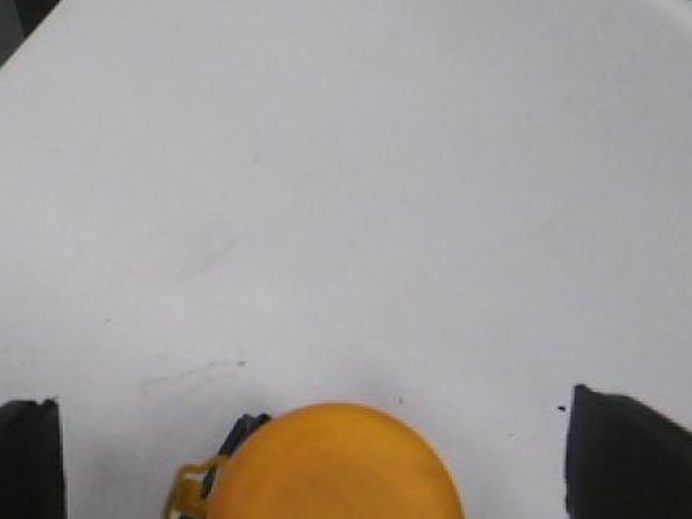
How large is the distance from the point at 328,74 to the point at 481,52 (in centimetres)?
4.7

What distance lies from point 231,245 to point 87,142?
0.145 feet

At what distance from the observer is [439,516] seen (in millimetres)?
117

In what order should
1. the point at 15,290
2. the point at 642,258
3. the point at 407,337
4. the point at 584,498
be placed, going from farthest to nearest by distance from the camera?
the point at 642,258
the point at 407,337
the point at 15,290
the point at 584,498

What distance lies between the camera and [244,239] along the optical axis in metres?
0.20

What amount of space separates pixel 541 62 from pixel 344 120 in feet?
0.21

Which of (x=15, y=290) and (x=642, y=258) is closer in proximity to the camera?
(x=15, y=290)

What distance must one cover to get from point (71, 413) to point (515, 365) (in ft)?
0.36

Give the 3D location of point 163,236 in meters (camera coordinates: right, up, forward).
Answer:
(-0.045, 0.006, 0.195)

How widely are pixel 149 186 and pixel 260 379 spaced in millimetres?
56

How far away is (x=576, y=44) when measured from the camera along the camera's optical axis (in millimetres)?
240

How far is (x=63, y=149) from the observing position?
19.5cm

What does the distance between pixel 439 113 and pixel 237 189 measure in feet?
0.20

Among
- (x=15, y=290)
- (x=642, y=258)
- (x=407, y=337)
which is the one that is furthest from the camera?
(x=642, y=258)

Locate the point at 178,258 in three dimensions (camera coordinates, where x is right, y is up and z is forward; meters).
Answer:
(-0.042, 0.000, 0.194)

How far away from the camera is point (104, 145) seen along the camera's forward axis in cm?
19.7

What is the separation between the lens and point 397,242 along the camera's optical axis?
0.21 meters

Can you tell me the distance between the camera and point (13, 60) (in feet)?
0.65

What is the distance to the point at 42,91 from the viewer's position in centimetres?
19.7

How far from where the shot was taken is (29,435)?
98 millimetres

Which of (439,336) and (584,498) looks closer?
(584,498)

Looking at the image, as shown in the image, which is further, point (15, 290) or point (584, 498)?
point (15, 290)

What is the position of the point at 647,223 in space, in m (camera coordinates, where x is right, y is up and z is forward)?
(0.085, 0.010, 0.229)
